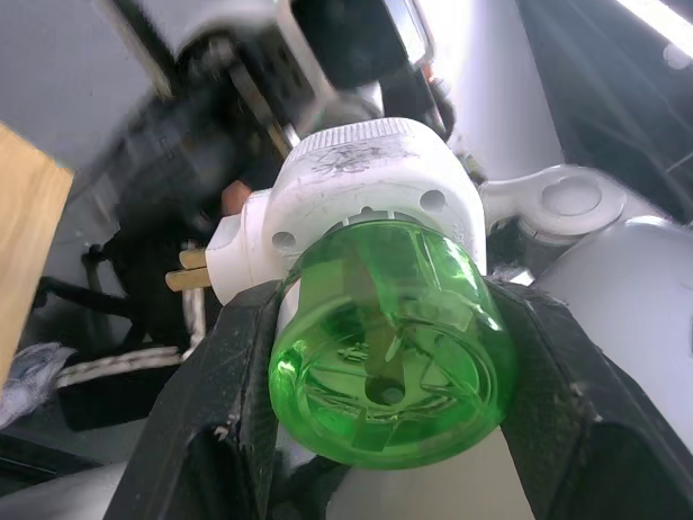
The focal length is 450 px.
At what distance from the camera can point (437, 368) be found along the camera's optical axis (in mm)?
72

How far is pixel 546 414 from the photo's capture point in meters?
0.065

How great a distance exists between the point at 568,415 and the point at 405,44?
0.131 m

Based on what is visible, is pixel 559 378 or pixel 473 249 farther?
pixel 473 249

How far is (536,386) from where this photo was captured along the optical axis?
6.7cm

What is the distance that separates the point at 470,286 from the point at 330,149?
45 mm

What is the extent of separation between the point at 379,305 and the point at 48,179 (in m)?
0.569

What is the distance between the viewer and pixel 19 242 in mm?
413

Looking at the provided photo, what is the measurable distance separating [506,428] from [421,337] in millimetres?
26

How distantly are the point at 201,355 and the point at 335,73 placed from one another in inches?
4.58

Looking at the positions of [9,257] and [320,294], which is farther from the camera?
[9,257]

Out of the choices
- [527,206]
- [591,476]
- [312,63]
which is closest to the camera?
[591,476]

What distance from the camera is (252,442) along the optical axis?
0.207 feet

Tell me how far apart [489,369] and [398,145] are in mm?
50

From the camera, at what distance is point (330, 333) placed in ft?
0.230

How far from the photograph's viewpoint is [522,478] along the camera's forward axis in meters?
0.073

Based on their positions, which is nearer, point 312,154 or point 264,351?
point 264,351

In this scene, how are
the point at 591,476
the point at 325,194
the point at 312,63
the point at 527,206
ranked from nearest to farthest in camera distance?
the point at 591,476 → the point at 325,194 → the point at 312,63 → the point at 527,206

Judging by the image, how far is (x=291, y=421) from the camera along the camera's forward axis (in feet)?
0.250

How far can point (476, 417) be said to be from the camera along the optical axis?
0.075m

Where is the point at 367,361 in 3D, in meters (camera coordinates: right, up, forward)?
(0.003, -0.016, 0.073)

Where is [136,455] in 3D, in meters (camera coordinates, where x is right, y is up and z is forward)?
(-0.027, -0.025, 0.057)

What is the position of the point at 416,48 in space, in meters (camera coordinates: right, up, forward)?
(0.025, 0.075, 0.157)
